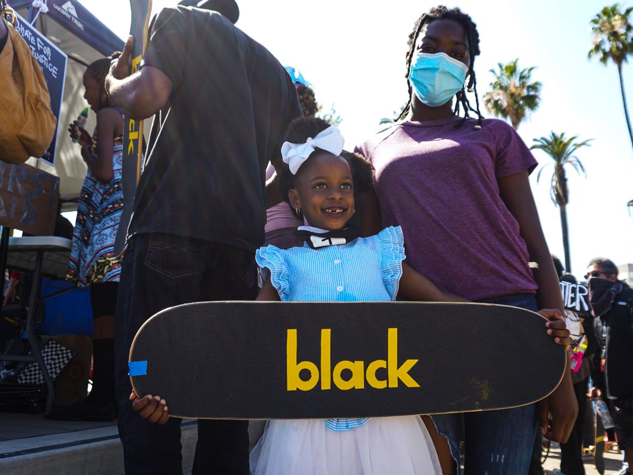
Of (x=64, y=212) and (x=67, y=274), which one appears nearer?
(x=67, y=274)

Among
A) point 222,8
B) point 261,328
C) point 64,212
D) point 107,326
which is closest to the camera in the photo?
point 261,328

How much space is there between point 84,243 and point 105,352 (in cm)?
64

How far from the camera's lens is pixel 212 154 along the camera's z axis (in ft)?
6.30

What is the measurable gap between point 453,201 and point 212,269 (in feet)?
2.70

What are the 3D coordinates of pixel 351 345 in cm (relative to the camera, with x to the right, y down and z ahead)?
(10, 30, 157)

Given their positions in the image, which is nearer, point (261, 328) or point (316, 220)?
point (261, 328)

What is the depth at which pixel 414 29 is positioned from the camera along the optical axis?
2203mm

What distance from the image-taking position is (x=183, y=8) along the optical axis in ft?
6.32

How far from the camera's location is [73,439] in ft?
8.14

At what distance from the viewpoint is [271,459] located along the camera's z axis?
166cm

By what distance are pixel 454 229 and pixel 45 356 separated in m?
3.03

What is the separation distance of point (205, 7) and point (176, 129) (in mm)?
648

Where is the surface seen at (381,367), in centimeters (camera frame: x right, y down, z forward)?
(18, 36, 158)

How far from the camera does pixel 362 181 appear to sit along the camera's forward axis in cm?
211

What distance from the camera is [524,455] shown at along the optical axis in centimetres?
168

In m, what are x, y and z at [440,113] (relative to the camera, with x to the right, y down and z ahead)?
(0.46, -0.46, 2.12)

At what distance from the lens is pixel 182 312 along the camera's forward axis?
60.2 inches

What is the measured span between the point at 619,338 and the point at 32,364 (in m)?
4.63

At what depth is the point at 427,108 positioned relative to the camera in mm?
2129

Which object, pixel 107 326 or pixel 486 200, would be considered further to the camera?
pixel 107 326

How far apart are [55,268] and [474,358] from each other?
3290 mm

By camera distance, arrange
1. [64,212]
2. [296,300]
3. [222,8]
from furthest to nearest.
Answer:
[64,212], [222,8], [296,300]
